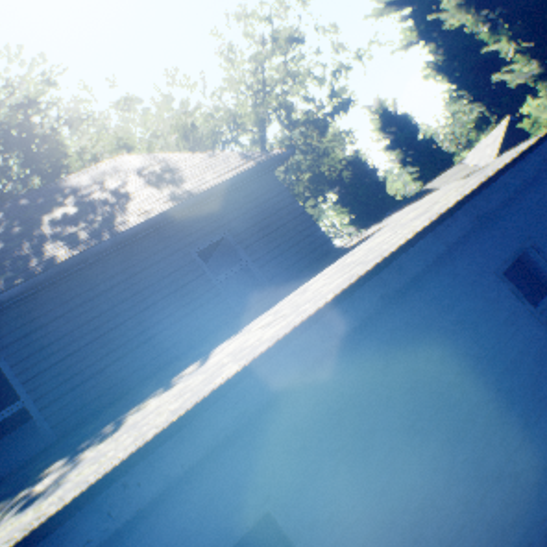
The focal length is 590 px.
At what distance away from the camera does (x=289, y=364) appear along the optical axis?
5370 millimetres

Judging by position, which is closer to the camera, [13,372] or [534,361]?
[534,361]

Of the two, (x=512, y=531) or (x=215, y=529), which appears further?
(x=512, y=531)

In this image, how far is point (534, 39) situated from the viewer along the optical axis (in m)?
24.9

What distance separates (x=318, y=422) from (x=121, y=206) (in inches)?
340

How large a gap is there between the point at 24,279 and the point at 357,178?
1804 inches

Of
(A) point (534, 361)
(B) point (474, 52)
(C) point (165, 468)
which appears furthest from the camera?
(B) point (474, 52)

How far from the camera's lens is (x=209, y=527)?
4496mm

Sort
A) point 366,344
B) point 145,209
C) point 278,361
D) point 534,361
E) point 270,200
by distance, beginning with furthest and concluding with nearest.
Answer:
1. point 270,200
2. point 145,209
3. point 534,361
4. point 366,344
5. point 278,361

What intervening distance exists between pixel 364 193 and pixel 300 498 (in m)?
49.5

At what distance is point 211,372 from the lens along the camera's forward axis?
19.2 feet

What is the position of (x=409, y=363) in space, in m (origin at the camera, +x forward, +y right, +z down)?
(6.04, 1.32, 0.87)

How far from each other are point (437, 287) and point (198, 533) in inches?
146

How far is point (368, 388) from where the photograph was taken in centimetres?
569

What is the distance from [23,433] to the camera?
18.0 m

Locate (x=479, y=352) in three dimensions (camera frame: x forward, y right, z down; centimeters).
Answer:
(651, 216, 82)

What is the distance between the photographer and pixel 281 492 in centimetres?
486

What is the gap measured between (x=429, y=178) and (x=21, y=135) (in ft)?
144

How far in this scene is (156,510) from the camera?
14.4 ft

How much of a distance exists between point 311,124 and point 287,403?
57.2 feet

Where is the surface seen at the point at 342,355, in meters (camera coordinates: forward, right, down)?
(5.74, 0.63, 0.77)

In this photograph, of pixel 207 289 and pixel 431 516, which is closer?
pixel 431 516

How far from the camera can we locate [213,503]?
4.59 metres
